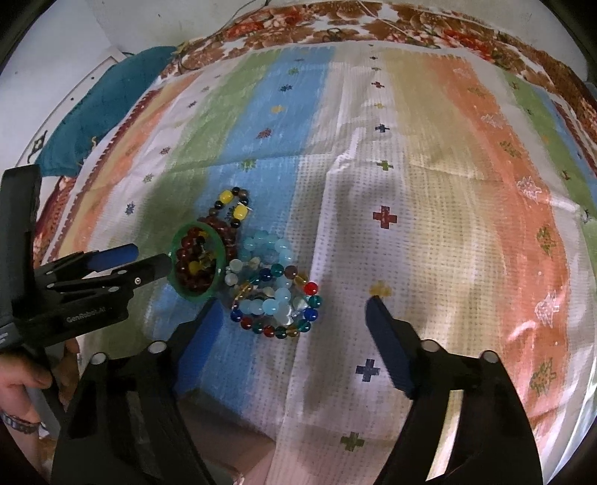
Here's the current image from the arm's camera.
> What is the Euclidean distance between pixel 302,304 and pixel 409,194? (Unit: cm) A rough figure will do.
13 centimetres
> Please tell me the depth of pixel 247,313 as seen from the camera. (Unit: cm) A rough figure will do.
16 centimetres
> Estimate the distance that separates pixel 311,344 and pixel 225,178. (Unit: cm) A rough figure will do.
19 centimetres
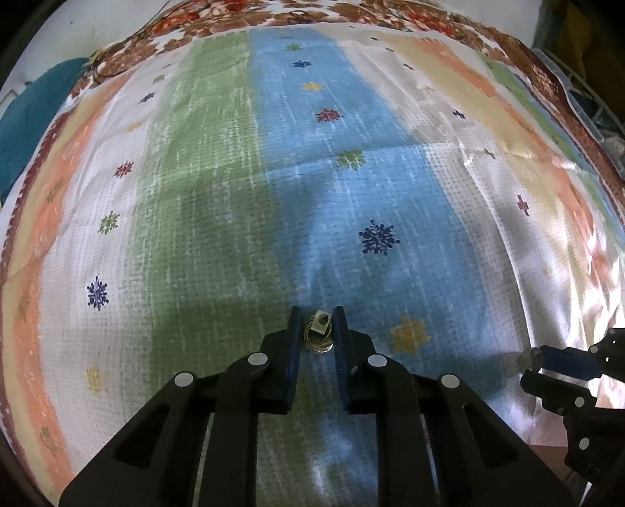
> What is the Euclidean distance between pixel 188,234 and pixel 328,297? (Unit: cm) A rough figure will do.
9 centimetres
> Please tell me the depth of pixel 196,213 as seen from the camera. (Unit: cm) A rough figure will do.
14 centimetres
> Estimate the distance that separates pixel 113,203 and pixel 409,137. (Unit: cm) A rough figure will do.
24 centimetres
